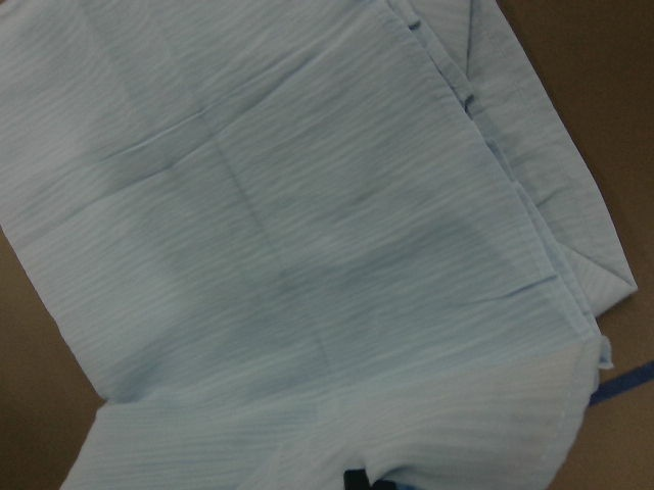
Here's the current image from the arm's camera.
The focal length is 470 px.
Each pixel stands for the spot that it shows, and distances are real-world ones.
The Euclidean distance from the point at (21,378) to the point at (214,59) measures 0.317m.
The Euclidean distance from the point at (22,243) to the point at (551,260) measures 0.388m.
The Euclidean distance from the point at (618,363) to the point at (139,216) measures 0.326m.
